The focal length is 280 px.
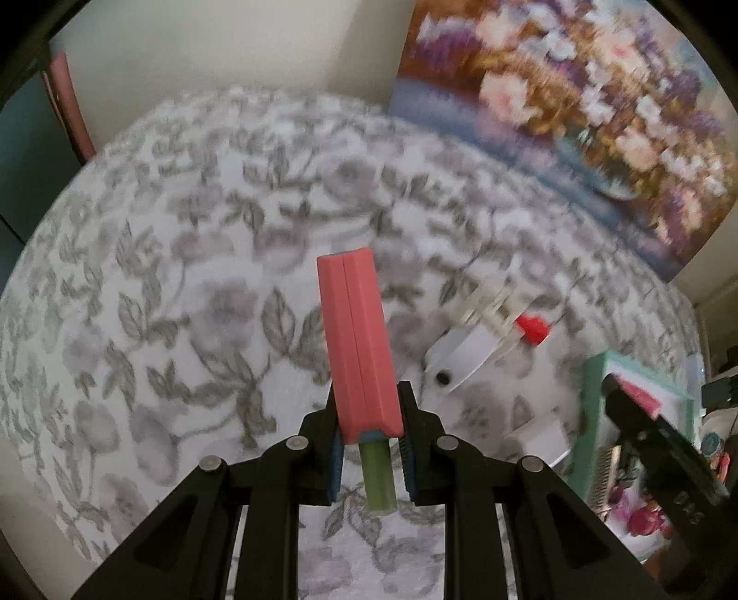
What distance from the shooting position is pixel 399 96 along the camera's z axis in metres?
0.311

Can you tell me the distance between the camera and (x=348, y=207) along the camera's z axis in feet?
0.840

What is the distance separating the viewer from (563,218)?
30.3 cm

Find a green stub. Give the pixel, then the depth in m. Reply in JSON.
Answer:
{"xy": [376, 475], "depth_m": 0.090}

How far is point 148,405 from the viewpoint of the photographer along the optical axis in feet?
0.540

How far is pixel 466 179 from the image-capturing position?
298 mm

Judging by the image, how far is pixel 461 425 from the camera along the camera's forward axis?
0.191 meters

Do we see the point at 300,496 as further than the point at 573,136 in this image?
No

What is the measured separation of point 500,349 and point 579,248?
22.8cm

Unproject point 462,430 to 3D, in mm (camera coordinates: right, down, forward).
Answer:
(70, 84, 190)

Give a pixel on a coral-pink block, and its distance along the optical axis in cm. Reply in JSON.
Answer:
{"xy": [357, 341], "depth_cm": 9.5}

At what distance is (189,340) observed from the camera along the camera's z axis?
7.47 inches

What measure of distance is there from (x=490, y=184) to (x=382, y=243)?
18.2 centimetres

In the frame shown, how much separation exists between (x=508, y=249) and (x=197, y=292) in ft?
0.970

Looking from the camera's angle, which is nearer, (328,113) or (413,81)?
(413,81)

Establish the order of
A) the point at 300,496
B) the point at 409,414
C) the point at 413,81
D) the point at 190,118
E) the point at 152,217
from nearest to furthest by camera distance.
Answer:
the point at 300,496
the point at 409,414
the point at 152,217
the point at 413,81
the point at 190,118

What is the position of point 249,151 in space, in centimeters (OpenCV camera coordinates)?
(-14.5, -20.3, 28.1)

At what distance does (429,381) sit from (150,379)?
0.220 meters

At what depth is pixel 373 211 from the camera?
0.258m
